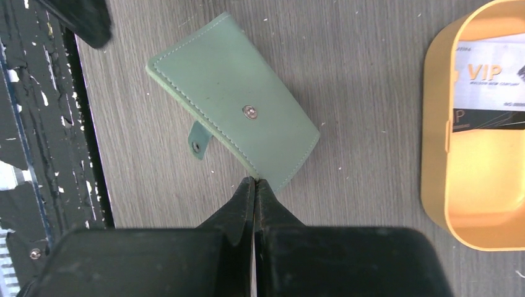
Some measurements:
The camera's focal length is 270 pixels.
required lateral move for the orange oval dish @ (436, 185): right
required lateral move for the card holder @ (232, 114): left
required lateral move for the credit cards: right
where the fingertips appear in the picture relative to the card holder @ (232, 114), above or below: below
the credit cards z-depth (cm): 21.9
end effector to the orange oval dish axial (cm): 3.4
